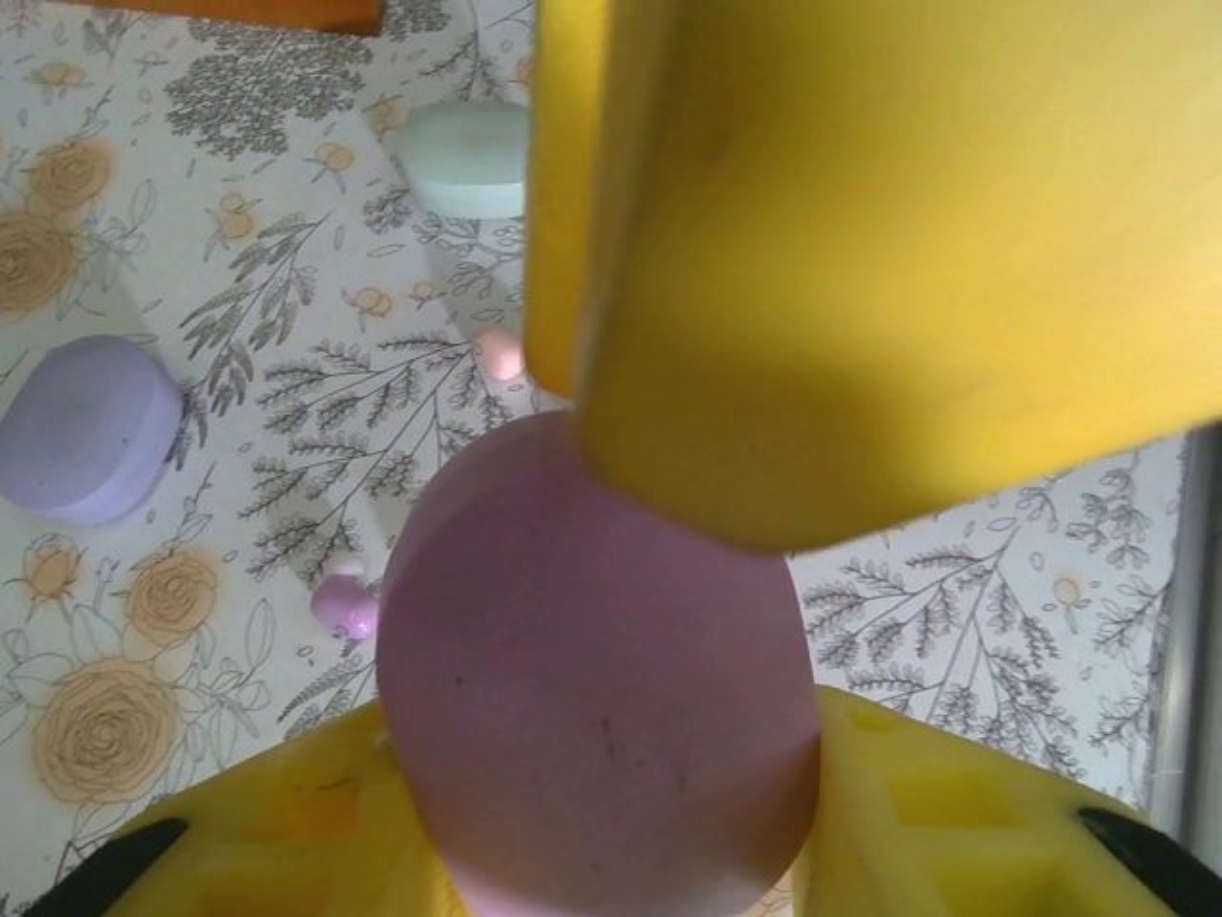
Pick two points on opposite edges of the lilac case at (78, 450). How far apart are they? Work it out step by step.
Real size: about 5.7 cm
Edge pixels: (42, 515), (138, 347)
Apparent size = sqrt((138 - 42)^2 + (515 - 347)^2) = 193 px
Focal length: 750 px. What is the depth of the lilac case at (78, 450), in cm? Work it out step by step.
Distance = focal length * real size / apparent size = 750 * 5.7 / 193 = 22.2 cm
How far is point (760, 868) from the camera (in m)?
0.069
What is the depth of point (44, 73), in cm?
29.7
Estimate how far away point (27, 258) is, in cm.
26.8
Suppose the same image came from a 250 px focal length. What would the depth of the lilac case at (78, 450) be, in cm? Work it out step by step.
Distance = focal length * real size / apparent size = 250 * 5.7 / 193 = 7.4 cm
